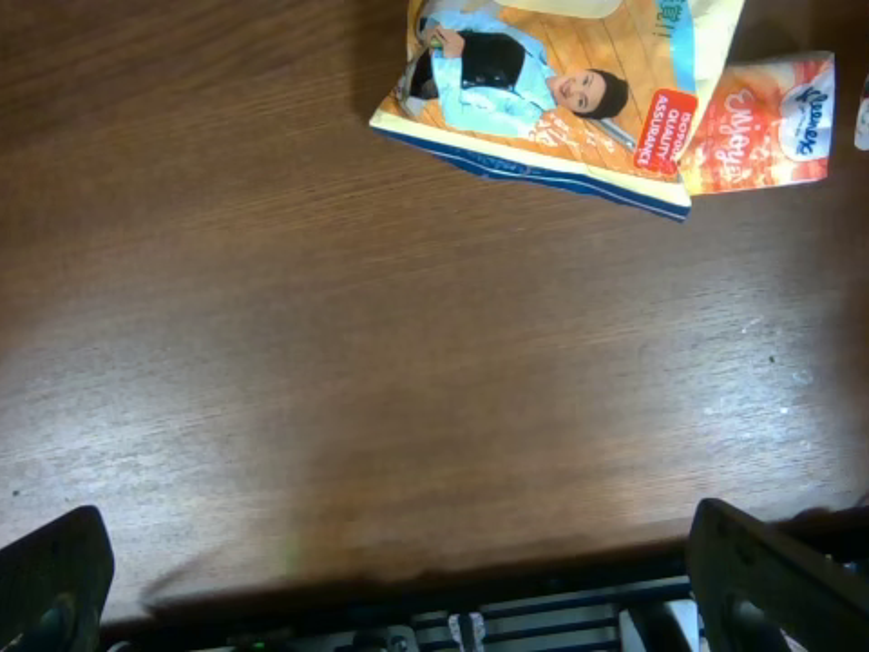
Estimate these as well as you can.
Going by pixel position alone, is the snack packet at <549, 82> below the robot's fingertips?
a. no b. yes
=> a. no
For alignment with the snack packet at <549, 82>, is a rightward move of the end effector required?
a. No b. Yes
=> b. Yes
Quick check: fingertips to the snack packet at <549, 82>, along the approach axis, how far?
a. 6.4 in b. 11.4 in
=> a. 6.4 in
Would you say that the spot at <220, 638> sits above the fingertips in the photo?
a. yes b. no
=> b. no
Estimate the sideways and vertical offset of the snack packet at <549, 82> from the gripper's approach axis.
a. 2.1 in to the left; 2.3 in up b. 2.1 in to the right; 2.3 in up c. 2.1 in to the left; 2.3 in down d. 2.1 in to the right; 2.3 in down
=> b. 2.1 in to the right; 2.3 in up
